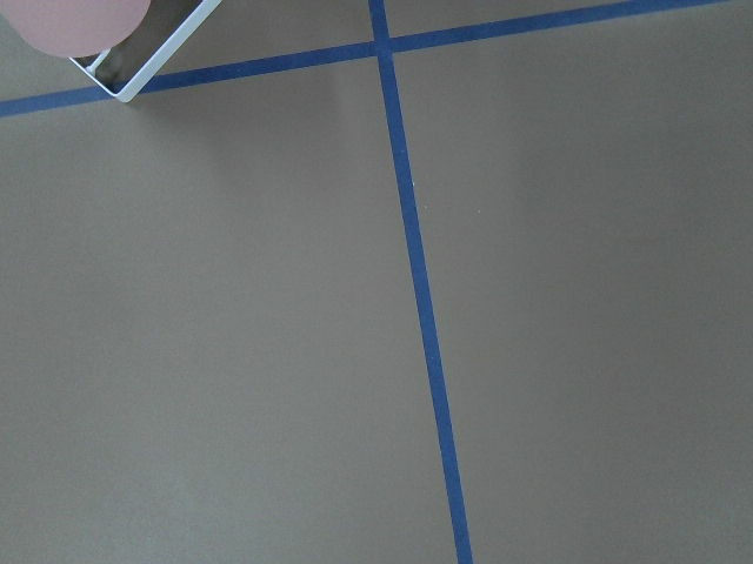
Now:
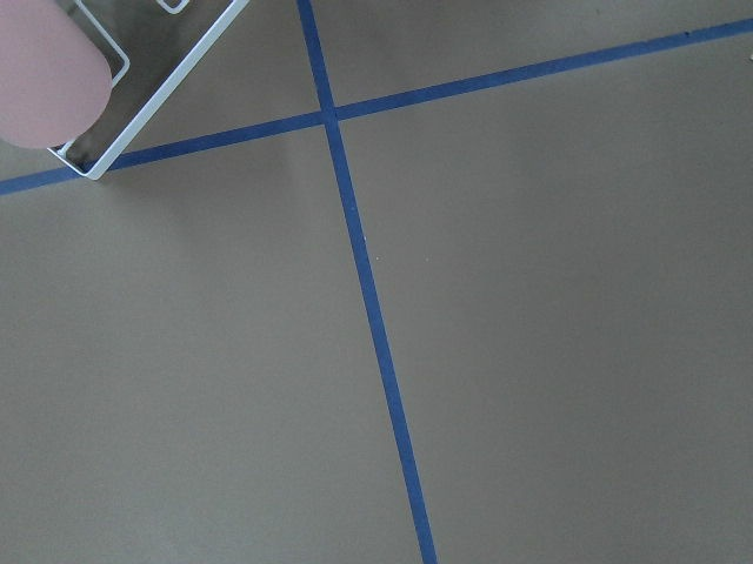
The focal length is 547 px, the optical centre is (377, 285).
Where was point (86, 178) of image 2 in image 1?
[116, 99]
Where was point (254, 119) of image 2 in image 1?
[301, 45]
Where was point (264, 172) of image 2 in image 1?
[308, 104]
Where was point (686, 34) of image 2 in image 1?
out of view
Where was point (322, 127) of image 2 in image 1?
[375, 59]
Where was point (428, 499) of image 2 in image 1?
[462, 465]
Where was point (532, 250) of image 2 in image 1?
[592, 208]
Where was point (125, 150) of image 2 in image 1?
[159, 72]
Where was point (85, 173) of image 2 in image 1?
[115, 93]
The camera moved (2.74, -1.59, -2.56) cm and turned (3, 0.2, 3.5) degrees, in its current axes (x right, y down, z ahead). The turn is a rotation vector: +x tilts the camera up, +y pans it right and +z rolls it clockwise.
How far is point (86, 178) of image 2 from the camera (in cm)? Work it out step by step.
In image 1: (116, 99)
Lens distortion: small
With the camera's turn undone = (116, 99) rotated by (-3, -0.2, -3.5) degrees = (108, 146)
Shift in y = 146 − 178 = -32 px
Pixels from centre = 146 − 285 = -139 px
Depth = (focal length × move down − pixels from centre × move ahead) ÷ shift = (547 × (-1.59) − (-139) × (-2.56)) ÷ (-32) = (-869.73 − 355.84) ÷ (-32) = -1225.57 ÷ (-32) = 38.3 cm
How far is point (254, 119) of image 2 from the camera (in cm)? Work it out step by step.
In image 1: (301, 45)
Lens distortion: small
With the camera's turn undone = (301, 45) rotated by (-3, -0.2, -3.5) degrees = (287, 83)
Shift in y = 83 − 119 = -36 px
Pixels from centre = 83 − 285 = -202 px
Depth = (focal length × move down − pixels from centre × move ahead) ÷ shift = (547 × (-1.59) − (-202) × (-2.56)) ÷ (-36) = (-869.73 − 517.12) ÷ (-36) = -1386.85 ÷ (-36) = 38.5 cm
